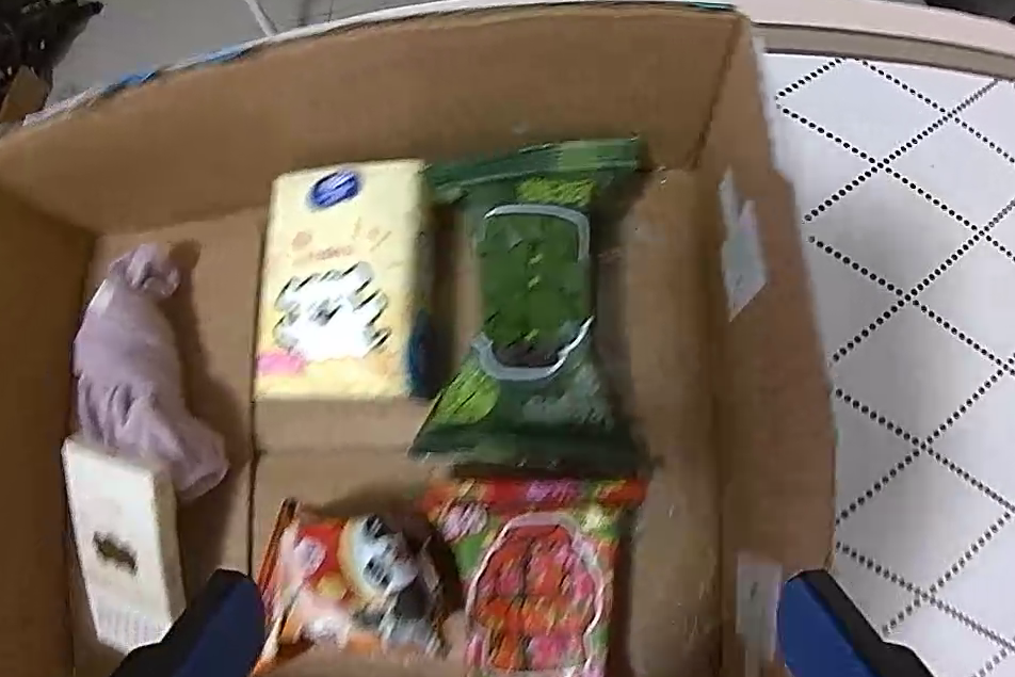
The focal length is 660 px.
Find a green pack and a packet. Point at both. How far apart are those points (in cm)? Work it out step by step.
Green pack: pixel (526, 399), depth ≈ 22.4 cm
Packet: pixel (532, 544), depth ≈ 22.4 cm
Difference across the image ≈ 5.1 cm
Depth difference = 22.4 − 22.4 = 0.0 cm
Distance = √(difference across the image² + depth difference²) = √(5.1² + 0.0²) = 5.1 cm
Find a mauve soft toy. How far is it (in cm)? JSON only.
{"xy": [129, 399], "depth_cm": 24.0}
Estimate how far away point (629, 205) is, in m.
0.269
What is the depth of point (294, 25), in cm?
115.7
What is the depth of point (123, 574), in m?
0.235
